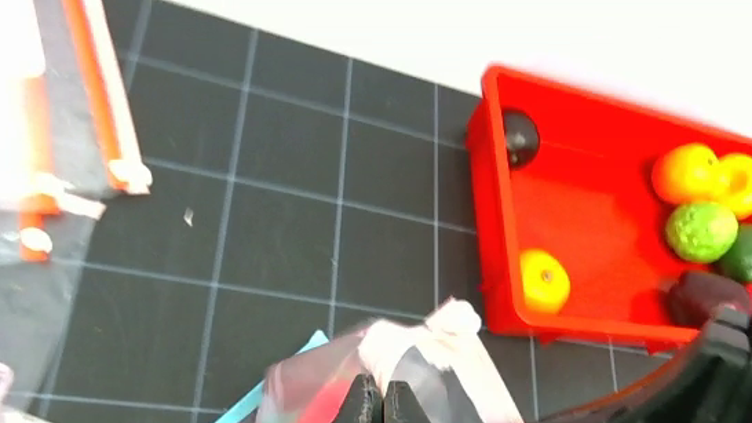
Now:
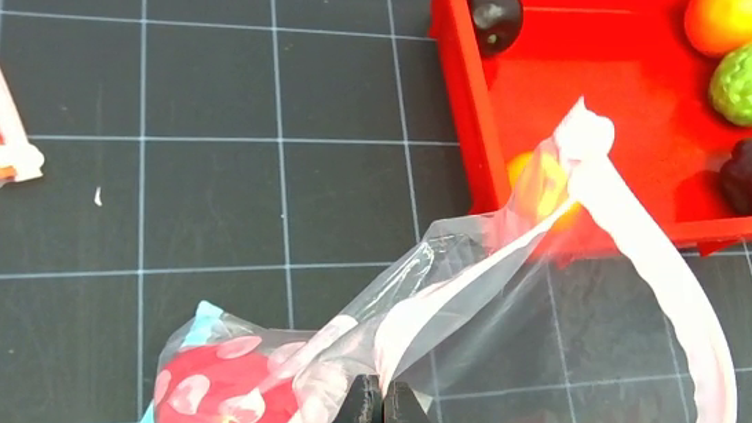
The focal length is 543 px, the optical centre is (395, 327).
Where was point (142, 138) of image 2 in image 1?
[232, 179]
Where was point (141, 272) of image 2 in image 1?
[215, 285]
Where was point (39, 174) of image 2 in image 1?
[146, 191]
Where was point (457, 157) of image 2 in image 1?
[474, 243]
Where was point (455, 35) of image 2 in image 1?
[491, 149]
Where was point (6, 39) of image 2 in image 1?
[136, 81]
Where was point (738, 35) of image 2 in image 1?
[690, 193]
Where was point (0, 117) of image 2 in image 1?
[122, 138]
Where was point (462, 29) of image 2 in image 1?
[497, 146]
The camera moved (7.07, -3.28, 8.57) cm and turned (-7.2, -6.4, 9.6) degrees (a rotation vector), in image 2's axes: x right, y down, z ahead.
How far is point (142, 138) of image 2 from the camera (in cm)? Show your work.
Same point in image 1: (232, 179)
Lens distortion: small
Corrected for the turn = (232, 179) rotated by (7.2, 6.4, -9.6) degrees = (263, 134)
Parallax in x = 263 − 142 = 121 px
Pixels from centre = 263 − 395 = -132 px
Depth = (focal length × move right − pixels from centre × move ahead) / parallax = (543 × 7.07 − (-132) × 8.57) / 121 = (3839.01 − (-1131.24)) / 121 = 4970.25 / 121 = 41.1 cm
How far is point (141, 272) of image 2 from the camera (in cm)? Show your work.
Same point in image 1: (215, 285)
Lens distortion: small
Corrected for the turn = (215, 285) rotated by (7.2, 6.4, -9.6) degrees = (268, 243)
Parallax in x = 268 − 141 = 127 px
Pixels from centre = 268 − 395 = -127 px
Depth = (focal length × move right − pixels from centre × move ahead) / parallax = (543 × 7.07 − (-127) × 8.57) / 127 = (3839.01 − (-1088.39)) / 127 = 4927.4 / 127 = 38.8 cm
